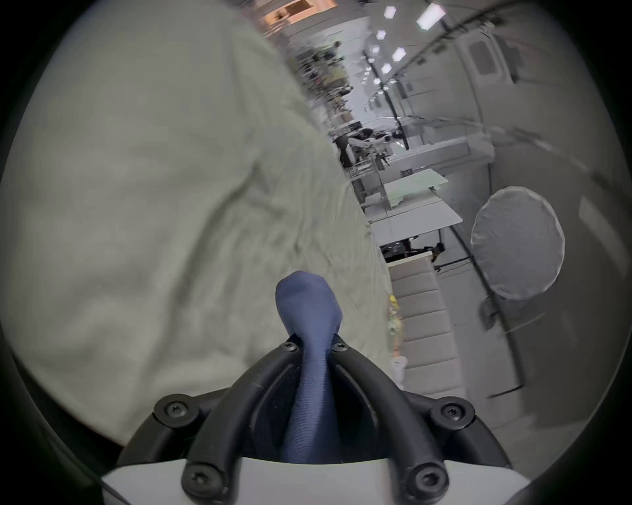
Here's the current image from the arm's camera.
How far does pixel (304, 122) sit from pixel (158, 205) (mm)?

594

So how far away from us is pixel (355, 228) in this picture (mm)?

751

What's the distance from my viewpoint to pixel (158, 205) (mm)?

115

